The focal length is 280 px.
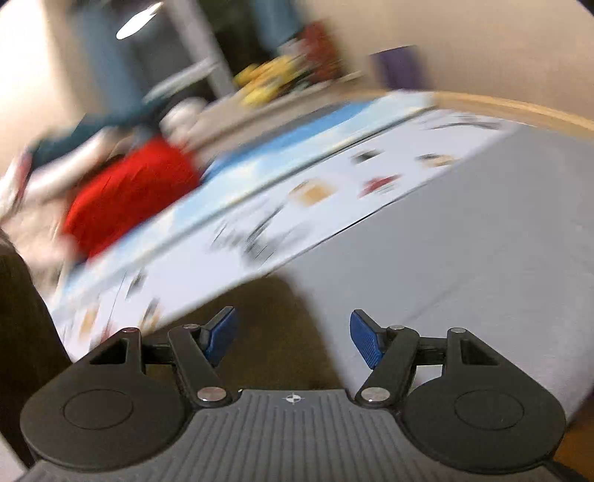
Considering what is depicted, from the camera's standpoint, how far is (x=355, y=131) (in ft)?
2.534

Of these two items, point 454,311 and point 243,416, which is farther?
point 454,311

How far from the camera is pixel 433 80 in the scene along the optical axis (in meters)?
1.051

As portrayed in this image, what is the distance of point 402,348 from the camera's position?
0.253 feet

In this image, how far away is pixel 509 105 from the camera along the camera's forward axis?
18.29 inches

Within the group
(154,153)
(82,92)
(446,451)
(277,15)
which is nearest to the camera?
(446,451)

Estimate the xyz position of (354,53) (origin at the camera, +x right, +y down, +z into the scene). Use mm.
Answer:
(317, -1059, 1219)

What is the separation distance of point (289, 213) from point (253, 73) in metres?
1.249

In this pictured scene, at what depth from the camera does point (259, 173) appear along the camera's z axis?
0.772 metres

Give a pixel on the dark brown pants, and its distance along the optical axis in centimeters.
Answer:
[267, 315], 27.5 centimeters

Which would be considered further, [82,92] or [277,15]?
[277,15]

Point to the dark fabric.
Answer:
(22, 307)

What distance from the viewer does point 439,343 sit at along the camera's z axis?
0.081 meters

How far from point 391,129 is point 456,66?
0.666 meters

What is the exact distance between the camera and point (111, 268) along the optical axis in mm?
694

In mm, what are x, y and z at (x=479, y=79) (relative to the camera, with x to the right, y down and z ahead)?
(760, -704, 804)

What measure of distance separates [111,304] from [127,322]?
13.8cm

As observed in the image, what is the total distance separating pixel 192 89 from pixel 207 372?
233.6 cm

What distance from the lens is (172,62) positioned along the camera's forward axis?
166.5 cm
